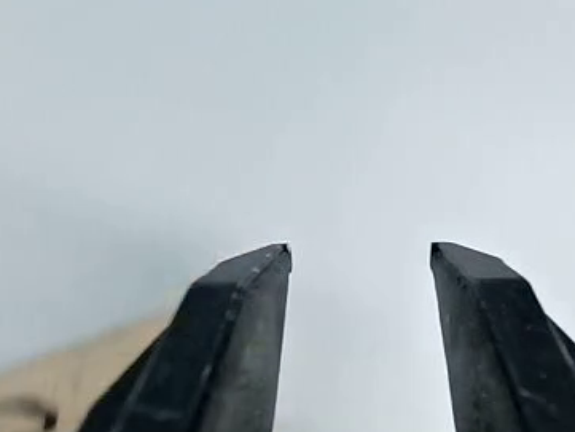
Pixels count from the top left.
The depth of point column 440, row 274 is 87 millimeters.
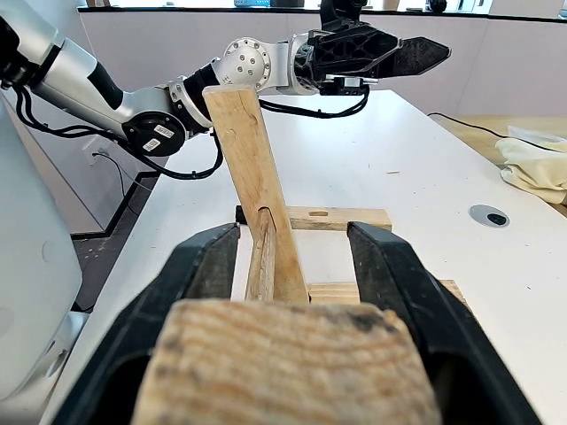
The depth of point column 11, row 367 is 200 millimeters.
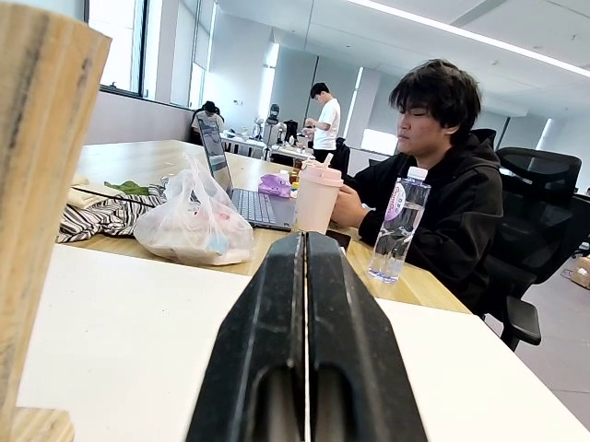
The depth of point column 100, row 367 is 252 millimeters.
